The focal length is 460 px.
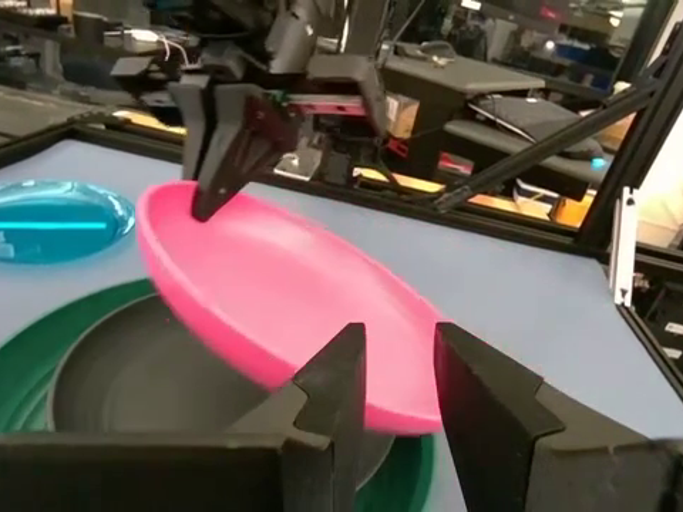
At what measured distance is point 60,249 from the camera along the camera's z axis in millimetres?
409

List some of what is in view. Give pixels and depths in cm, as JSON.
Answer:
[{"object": "grey plate", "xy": [140, 384], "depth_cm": 27.0}]

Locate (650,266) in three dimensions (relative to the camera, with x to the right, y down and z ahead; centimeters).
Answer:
(42.1, 1.4, 60.9)

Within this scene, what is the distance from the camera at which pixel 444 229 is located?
0.606 m

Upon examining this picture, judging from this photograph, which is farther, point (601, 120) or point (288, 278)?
point (601, 120)

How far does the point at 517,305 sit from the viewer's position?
0.477 meters

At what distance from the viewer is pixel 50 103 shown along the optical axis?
3125 mm

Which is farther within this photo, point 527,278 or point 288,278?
point 527,278

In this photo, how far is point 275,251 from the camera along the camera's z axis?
0.899 feet

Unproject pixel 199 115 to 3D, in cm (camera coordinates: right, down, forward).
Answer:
(-8.1, -8.0, 26.7)

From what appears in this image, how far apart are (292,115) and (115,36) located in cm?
192.5

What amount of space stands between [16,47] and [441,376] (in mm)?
4039

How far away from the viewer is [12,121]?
278.8cm

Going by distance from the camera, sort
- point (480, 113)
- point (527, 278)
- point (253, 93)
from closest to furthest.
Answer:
point (253, 93) → point (527, 278) → point (480, 113)

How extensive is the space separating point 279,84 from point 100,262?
0.243 m

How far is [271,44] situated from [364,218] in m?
0.341

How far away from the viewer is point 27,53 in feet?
10.449

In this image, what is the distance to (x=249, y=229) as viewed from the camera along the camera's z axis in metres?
0.277
